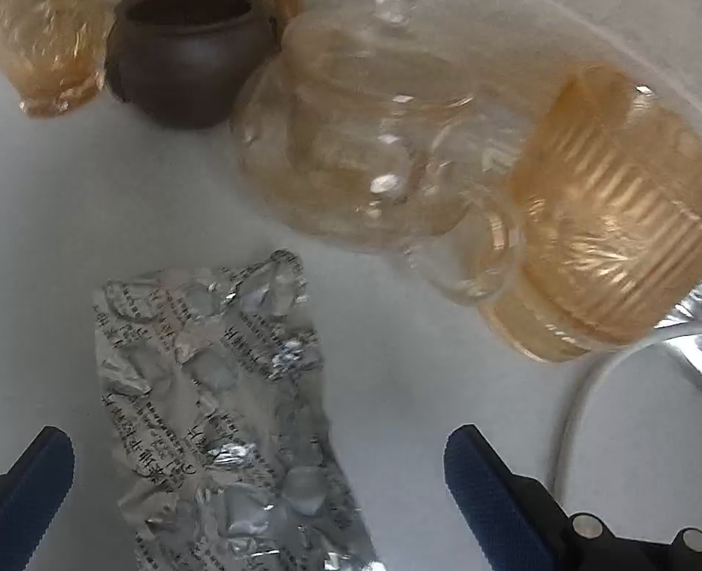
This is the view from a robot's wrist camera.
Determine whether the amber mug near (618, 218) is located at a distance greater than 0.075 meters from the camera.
Yes.
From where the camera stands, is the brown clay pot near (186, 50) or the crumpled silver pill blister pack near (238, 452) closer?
crumpled silver pill blister pack
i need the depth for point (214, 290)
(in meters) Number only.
0.137
